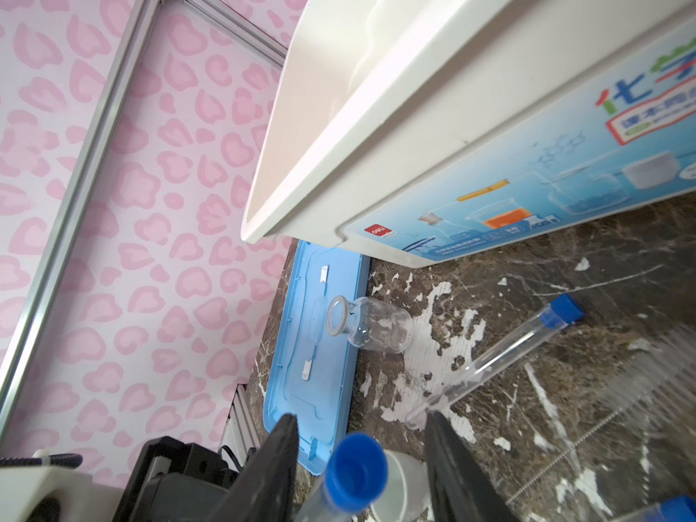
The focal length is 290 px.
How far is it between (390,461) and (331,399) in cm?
14.8

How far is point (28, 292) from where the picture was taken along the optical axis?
0.555 metres

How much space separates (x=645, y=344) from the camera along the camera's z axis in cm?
14.5

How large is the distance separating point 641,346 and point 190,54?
0.820 m

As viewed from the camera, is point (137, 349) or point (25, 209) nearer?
point (25, 209)

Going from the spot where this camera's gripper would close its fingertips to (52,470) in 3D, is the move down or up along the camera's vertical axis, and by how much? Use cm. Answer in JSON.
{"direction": "down", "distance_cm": 2.2}

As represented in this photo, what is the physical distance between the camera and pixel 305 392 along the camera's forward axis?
16.73 inches

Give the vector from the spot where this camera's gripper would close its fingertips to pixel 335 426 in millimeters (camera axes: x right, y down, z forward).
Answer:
(-17, 129, 244)

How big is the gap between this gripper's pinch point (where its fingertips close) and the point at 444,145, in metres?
0.107

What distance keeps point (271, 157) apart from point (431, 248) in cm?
15.7

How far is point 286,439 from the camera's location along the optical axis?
8.1cm

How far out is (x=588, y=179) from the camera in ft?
0.439

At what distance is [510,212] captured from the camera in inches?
6.62

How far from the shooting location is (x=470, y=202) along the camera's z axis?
0.529 ft

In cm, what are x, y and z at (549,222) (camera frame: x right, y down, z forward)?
(12.6, -2.2, 17.8)

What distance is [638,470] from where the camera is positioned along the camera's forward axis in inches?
5.30

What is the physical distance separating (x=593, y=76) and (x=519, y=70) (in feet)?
0.081

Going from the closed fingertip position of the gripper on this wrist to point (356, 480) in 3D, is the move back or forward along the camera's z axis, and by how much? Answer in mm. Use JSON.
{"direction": "back", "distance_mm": 17}

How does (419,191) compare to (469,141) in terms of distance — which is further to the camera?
(419,191)

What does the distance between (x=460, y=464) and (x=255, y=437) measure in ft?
1.888

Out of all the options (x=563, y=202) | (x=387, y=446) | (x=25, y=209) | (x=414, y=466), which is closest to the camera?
(x=563, y=202)

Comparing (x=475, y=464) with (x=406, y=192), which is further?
(x=406, y=192)

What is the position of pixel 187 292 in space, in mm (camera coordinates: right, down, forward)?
(-360, 66, 673)

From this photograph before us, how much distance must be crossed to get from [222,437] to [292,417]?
0.780 m

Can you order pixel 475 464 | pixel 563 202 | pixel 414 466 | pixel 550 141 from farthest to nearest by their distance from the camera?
pixel 414 466
pixel 563 202
pixel 550 141
pixel 475 464

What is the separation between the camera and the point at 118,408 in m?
0.635

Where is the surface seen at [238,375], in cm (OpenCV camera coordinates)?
(-27.3, 26.8, 74.5)
